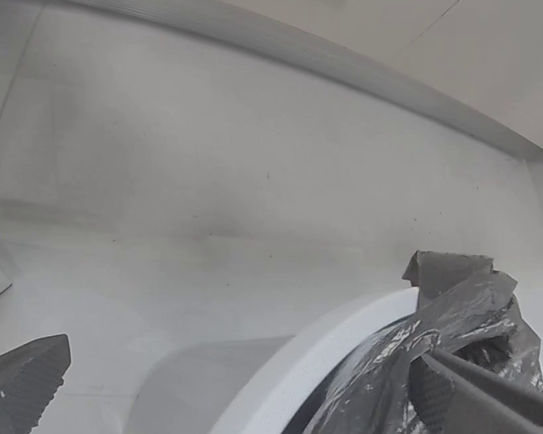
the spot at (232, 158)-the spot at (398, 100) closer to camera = spot at (232, 158)
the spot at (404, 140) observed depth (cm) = 63.5
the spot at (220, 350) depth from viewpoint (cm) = 34.4
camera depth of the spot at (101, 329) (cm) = 29.1
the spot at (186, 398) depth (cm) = 30.9
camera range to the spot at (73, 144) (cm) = 32.7
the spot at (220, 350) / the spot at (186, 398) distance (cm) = 5.9
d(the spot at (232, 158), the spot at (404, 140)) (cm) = 37.6
